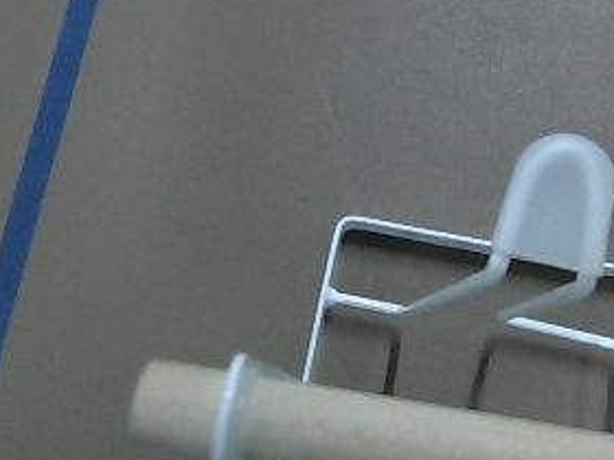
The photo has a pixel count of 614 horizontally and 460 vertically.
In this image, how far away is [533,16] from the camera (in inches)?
13.88

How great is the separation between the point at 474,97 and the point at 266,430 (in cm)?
21.3

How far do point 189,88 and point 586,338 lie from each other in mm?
159

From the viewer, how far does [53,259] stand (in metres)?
0.349

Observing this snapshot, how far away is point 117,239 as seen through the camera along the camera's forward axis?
34.8 cm

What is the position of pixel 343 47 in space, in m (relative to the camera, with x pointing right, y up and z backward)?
(0.013, 0.064, -0.356)

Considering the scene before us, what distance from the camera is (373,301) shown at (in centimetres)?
33.2

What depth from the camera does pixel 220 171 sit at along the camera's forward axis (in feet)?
1.148

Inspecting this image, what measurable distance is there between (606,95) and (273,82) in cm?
11.7

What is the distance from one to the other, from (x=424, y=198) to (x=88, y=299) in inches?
4.51

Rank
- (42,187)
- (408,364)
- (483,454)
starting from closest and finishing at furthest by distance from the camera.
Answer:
(483,454)
(408,364)
(42,187)

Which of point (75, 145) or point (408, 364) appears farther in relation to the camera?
point (75, 145)

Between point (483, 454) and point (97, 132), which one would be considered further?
point (97, 132)

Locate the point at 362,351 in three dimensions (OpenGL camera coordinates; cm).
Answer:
(1.8, -4.0, -33.2)

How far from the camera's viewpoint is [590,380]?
32.5cm

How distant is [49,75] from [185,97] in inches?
1.84

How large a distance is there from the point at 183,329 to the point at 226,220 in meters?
0.039

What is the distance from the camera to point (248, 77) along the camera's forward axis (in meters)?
0.356

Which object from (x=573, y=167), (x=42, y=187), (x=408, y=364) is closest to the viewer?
(x=573, y=167)

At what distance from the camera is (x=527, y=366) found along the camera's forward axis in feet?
1.073

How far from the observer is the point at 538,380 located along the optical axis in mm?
326

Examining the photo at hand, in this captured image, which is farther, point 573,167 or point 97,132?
point 97,132

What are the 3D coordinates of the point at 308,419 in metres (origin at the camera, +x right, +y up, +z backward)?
(0.000, -0.029, -0.160)
